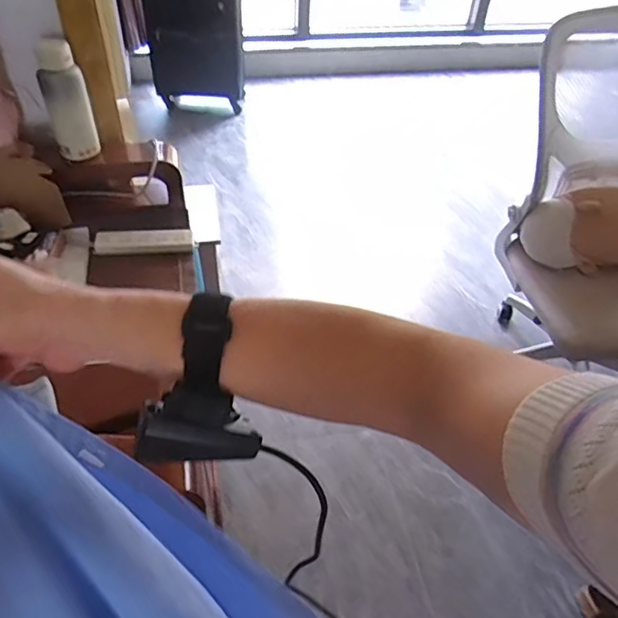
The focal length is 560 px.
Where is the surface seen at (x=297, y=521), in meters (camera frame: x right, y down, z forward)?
(-0.026, 0.472, 1.232)

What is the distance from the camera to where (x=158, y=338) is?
31.2cm

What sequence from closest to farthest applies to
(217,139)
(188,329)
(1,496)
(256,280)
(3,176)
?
(188,329) → (1,496) → (3,176) → (256,280) → (217,139)

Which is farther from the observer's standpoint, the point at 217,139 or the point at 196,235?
the point at 217,139

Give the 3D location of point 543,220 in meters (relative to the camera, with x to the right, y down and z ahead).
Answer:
(0.566, -0.213, 1.340)

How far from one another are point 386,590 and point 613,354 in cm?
73.3

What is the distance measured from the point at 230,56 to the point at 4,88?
1.36 metres

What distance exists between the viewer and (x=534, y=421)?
0.745ft

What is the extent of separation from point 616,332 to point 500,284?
0.54m

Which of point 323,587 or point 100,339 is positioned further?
point 323,587

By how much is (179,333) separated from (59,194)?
96.6cm

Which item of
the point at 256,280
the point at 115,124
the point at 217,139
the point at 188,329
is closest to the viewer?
the point at 188,329

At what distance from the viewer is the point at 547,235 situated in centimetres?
134.4

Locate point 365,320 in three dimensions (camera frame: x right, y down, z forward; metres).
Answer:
(0.031, 0.006, 0.302)

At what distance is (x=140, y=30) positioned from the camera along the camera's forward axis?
2.39m

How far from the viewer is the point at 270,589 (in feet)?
2.06

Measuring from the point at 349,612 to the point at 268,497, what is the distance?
290mm

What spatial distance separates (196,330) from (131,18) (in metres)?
2.50

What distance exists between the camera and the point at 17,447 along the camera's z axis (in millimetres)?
349

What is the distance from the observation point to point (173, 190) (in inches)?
48.36

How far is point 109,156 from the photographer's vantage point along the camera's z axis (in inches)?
48.80

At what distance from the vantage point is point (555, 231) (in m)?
1.34

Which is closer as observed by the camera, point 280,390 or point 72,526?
point 280,390
